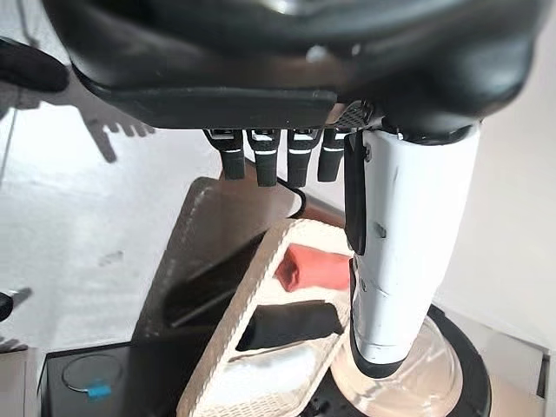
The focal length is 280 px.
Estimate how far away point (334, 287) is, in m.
0.451
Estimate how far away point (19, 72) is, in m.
0.374
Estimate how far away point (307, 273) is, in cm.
36.4
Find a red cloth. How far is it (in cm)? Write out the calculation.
Position in the image: (307, 267)
Endpoints: (312, 248), (312, 286)
Size in the image = 286 - 248 = 38 px
True size ~ 5.1 cm
Distance = focal length * true size / size in the image = 280 * 5.1 / 38 = 37.6 cm
